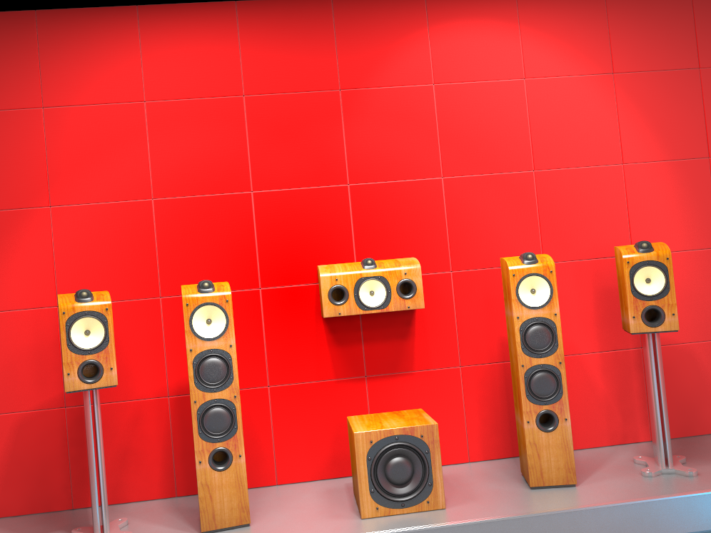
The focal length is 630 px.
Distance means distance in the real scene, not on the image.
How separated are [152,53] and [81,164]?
67 cm

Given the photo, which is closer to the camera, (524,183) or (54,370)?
(54,370)

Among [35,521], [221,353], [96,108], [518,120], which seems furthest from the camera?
[518,120]

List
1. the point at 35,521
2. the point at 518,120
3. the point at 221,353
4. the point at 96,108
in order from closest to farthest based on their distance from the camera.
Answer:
the point at 221,353
the point at 35,521
the point at 96,108
the point at 518,120

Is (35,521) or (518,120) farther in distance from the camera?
(518,120)

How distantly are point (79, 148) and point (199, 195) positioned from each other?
0.64 m

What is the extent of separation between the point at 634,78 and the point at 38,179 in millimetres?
3175

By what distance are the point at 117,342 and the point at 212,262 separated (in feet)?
2.01

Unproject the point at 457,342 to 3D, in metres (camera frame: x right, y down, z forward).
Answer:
(0.53, 0.40, 3.31)

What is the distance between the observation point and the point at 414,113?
11.0 ft

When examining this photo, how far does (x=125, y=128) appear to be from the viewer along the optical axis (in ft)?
10.5

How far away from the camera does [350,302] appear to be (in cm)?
304

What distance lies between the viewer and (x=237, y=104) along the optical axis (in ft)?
10.7

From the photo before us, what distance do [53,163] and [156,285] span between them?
797 mm

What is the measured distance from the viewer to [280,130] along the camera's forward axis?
3277mm

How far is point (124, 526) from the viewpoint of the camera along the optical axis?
2788mm

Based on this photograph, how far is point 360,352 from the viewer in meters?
3.27

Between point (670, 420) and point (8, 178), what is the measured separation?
3.66 metres

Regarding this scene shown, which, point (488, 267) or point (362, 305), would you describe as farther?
point (488, 267)

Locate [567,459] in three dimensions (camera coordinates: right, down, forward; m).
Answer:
(0.94, 0.85, 2.79)

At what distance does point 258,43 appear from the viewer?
3.29 m

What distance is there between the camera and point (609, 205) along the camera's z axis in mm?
3426

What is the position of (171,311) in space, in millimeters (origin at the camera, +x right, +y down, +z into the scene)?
(-926, 227, 3184)
